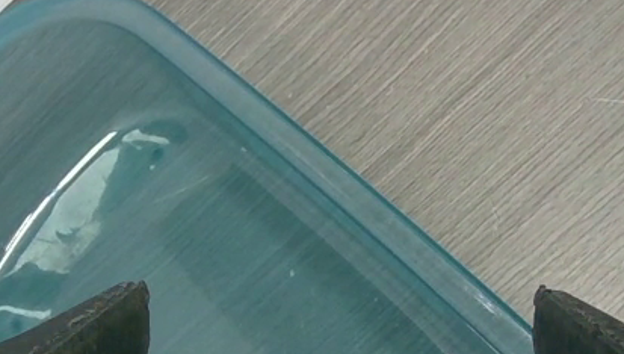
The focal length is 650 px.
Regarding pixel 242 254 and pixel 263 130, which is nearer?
pixel 263 130

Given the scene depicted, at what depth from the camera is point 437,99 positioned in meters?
0.329

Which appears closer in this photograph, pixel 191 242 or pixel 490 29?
pixel 490 29

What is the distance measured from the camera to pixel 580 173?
0.988 feet

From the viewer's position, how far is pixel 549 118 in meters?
0.311

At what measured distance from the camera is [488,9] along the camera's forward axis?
0.330 m

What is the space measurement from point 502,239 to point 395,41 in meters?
0.116

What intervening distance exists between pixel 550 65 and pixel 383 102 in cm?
8.4

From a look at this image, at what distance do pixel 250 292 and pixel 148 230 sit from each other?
6.9cm

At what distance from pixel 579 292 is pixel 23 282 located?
0.989 feet

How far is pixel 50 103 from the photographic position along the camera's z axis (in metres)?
0.398

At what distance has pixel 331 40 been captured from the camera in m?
0.353

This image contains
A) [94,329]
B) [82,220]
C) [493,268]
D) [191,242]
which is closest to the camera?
[94,329]

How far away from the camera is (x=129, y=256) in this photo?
363 millimetres

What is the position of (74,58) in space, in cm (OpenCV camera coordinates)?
(-13.9, -6.9, 39.9)

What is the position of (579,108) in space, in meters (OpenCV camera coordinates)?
(0.128, -0.033, 0.307)

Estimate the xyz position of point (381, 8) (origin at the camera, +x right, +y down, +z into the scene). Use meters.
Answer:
(0.037, -0.088, 0.348)

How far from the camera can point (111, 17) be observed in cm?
29.2

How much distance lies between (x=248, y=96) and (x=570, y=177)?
6.11 inches

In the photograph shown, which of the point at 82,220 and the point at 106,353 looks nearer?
the point at 106,353

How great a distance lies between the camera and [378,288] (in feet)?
1.045

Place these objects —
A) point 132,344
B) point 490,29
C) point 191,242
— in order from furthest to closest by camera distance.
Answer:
point 191,242 > point 490,29 > point 132,344

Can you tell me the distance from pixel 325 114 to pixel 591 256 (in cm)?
14.9
